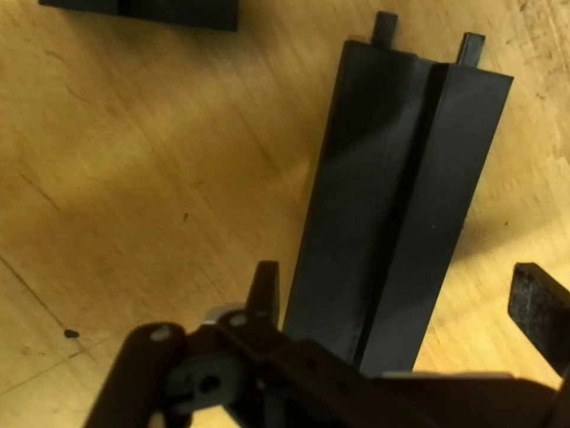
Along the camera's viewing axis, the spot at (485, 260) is 0.199 m out.
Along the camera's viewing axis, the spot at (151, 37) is 0.166 m out.
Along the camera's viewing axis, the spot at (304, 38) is 0.166 m out.
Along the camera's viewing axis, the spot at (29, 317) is 0.207 m out.
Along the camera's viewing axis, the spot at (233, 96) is 0.174 m out.
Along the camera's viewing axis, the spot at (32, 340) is 0.211 m out.
